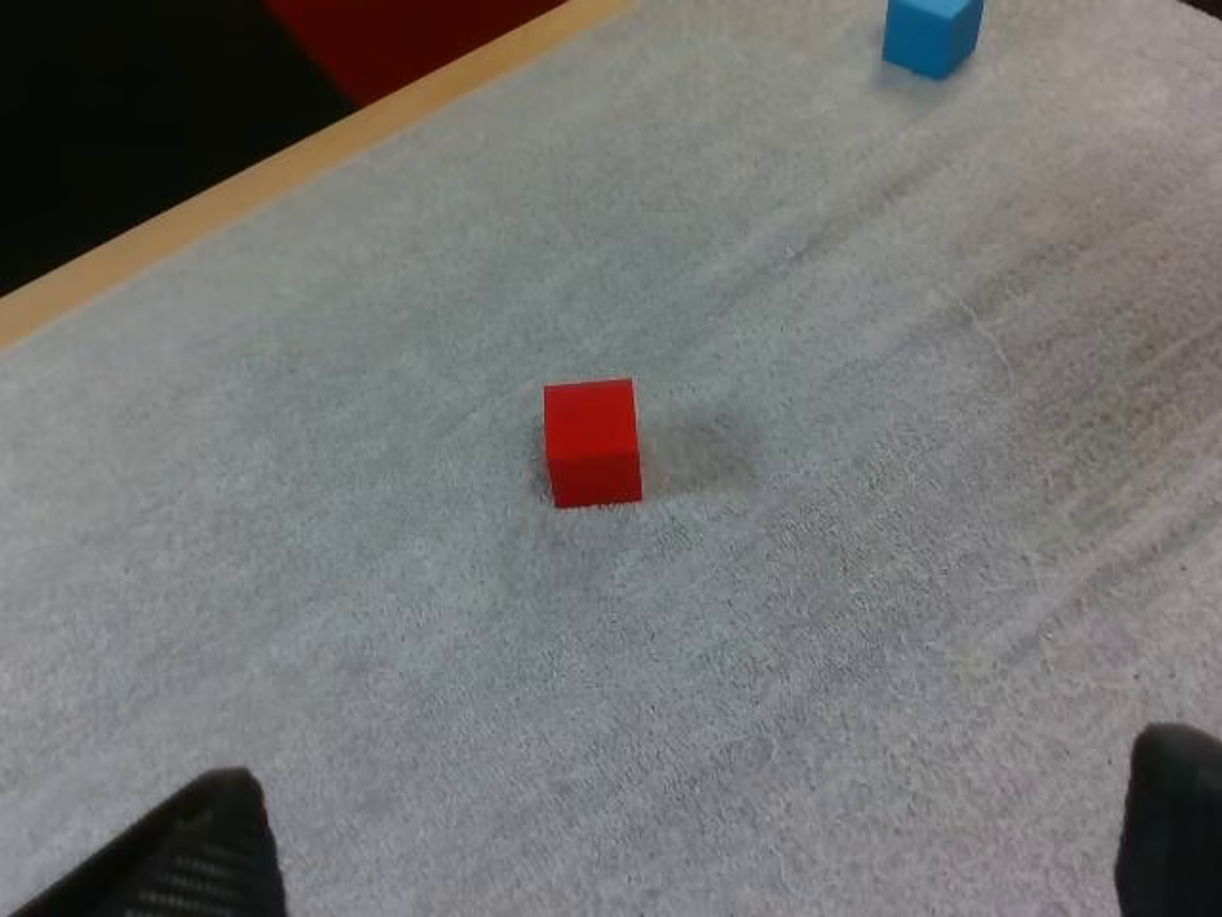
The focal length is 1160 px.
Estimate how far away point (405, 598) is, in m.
0.476
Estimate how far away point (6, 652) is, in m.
0.476
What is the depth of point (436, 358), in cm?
55.1
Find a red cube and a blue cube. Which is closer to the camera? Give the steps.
Red cube: pixel (594, 442), depth ≈ 46.5 cm
Blue cube: pixel (932, 33), depth ≈ 61.8 cm
Compare the depths: 46.5 < 61.8
Answer: red cube
